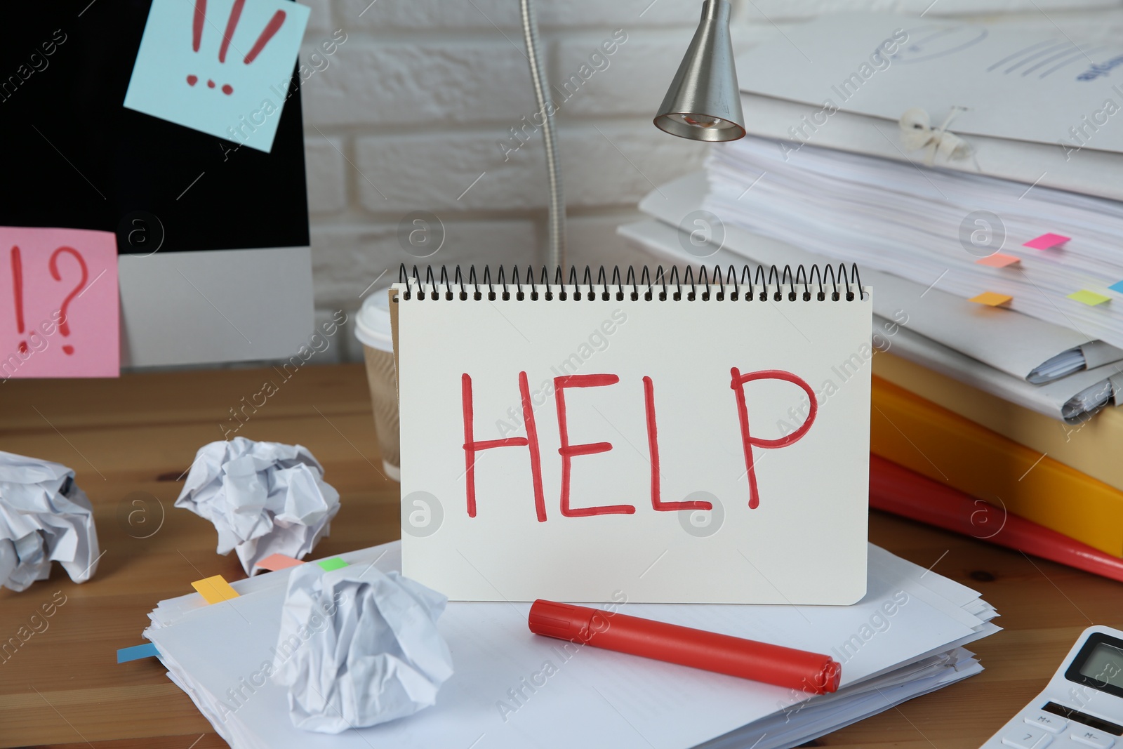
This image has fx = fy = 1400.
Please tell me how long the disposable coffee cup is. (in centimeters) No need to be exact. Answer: 10 centimetres
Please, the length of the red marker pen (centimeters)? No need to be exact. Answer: 13 centimetres
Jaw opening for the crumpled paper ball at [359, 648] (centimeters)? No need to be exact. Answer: 6 centimetres
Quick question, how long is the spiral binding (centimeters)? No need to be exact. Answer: 20 centimetres
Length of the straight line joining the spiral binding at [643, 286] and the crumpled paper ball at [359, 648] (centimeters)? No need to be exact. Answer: 20 centimetres
